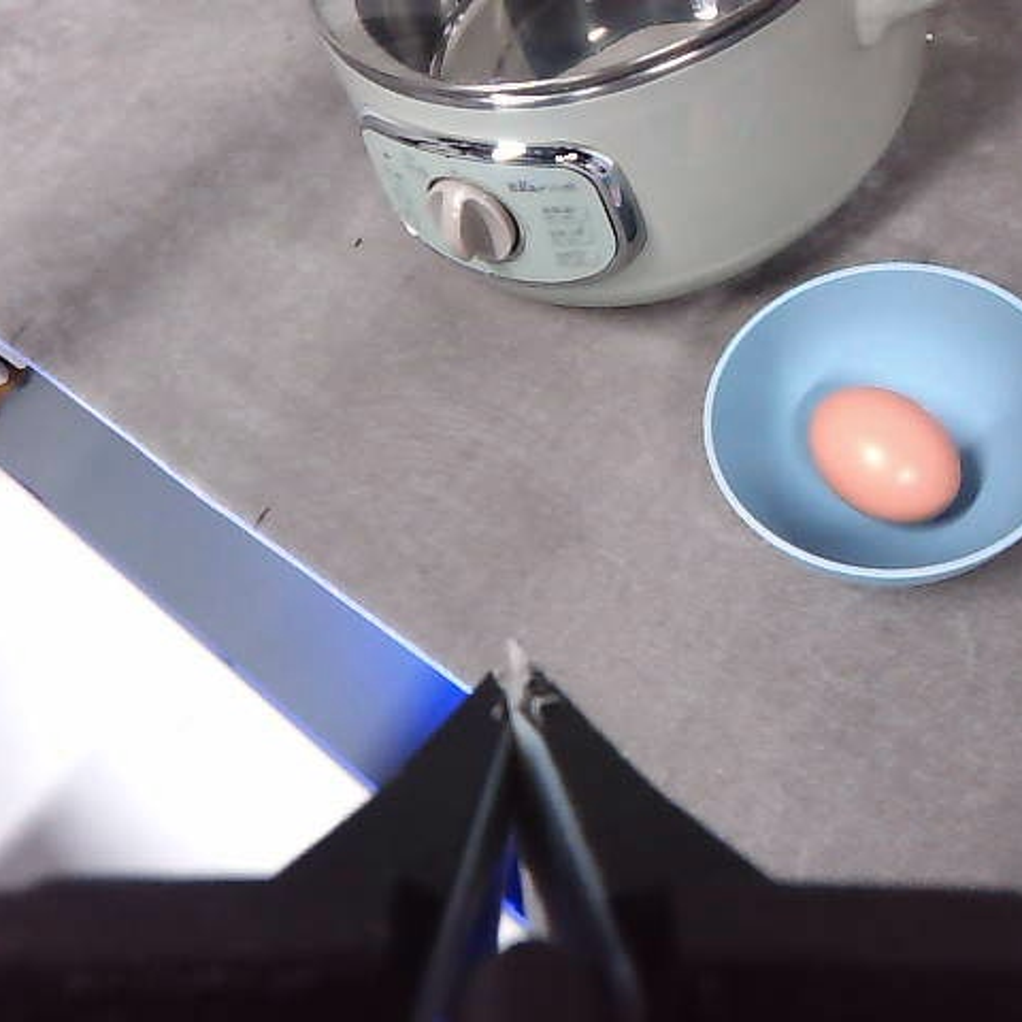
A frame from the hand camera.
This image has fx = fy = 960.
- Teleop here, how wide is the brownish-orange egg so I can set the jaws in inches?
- 1.6 inches
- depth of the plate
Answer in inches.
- 13.2 inches
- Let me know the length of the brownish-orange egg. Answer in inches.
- 2.3 inches
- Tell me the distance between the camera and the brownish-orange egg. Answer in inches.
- 13.4 inches
